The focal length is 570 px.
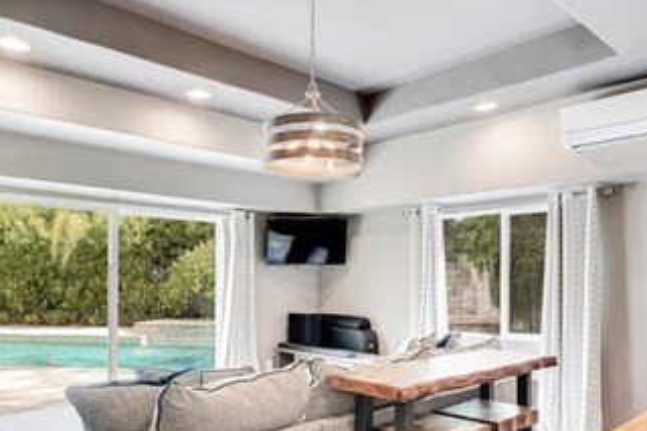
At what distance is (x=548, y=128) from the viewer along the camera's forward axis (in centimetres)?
434

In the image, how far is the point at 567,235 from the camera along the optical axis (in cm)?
451

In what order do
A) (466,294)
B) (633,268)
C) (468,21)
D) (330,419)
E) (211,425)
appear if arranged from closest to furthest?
(211,425), (330,419), (468,21), (633,268), (466,294)

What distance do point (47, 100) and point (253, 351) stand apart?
10.3 ft

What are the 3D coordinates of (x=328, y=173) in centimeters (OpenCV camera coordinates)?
(2, -22, 321)

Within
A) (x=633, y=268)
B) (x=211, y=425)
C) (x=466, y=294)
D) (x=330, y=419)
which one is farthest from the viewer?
(x=466, y=294)

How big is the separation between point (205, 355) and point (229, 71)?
3.11 metres

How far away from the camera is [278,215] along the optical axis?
19.9ft

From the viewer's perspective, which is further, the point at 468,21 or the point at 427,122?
the point at 427,122

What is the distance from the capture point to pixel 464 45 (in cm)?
390

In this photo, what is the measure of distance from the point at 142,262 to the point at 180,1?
2705 mm

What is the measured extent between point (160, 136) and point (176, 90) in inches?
14.9

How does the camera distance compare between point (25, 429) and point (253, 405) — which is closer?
point (253, 405)

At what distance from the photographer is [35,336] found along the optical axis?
465 centimetres

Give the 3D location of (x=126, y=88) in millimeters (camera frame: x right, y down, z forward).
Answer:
(-1376, -863, 3968)

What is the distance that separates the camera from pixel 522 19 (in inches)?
139

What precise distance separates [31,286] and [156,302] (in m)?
1.16

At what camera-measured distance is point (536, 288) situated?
4.94 m

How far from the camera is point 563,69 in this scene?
12.2 feet

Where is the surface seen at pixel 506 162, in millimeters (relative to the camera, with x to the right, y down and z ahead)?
(1393, -377, 4533)

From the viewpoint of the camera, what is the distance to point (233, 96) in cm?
414

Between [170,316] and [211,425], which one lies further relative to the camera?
[170,316]

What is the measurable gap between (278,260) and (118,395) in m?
3.78
